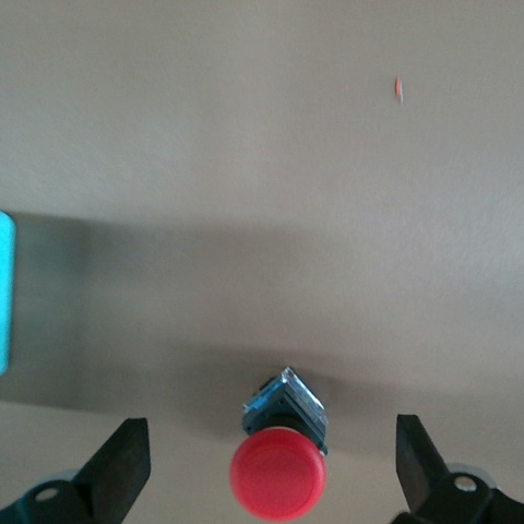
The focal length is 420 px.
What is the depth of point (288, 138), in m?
0.23
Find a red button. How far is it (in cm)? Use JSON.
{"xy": [277, 468], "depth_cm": 16.8}
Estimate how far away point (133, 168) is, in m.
0.24
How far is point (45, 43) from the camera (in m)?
0.23
